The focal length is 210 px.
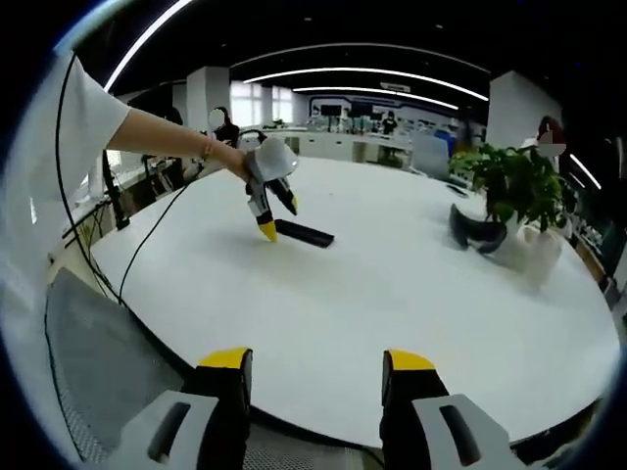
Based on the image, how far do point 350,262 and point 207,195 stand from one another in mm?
588

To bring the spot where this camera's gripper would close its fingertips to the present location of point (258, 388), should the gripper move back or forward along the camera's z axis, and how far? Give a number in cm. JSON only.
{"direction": "forward", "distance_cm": 6.4}

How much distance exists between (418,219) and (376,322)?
1.257 ft

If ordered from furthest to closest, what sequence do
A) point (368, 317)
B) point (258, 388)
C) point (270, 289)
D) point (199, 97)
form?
point (199, 97) > point (270, 289) > point (368, 317) > point (258, 388)

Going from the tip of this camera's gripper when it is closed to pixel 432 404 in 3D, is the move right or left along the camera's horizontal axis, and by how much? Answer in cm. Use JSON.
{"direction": "right", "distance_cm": 3.1}

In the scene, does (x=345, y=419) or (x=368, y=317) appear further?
(x=368, y=317)

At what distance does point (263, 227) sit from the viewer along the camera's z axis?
1.315ft

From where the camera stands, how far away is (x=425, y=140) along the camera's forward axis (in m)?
1.483

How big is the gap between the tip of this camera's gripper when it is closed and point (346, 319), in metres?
0.158

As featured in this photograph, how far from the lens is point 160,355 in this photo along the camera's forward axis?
0.202 m

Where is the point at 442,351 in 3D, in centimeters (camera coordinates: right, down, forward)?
(17.6, 13.9, 22.2)

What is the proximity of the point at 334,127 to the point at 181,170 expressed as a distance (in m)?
3.623

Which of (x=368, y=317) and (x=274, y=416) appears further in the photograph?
(x=368, y=317)

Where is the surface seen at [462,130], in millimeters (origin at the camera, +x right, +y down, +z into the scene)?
(3426, -2788, 3270)

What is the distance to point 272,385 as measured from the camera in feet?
0.644

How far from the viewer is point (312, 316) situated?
0.280 m

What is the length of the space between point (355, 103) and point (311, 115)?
1188 mm

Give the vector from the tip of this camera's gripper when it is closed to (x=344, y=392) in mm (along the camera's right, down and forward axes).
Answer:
(22, 103, 63)

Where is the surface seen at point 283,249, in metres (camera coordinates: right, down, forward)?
(-0.062, -0.003, 0.406)

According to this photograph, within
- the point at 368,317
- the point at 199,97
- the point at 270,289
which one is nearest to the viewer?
the point at 368,317

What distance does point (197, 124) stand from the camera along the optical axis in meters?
2.608

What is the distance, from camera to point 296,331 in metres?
0.260

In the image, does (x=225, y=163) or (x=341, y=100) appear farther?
(x=341, y=100)

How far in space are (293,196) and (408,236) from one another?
0.922ft

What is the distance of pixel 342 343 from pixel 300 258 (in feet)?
0.600

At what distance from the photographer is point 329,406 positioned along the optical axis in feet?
0.580

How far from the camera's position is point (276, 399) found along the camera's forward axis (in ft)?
0.596
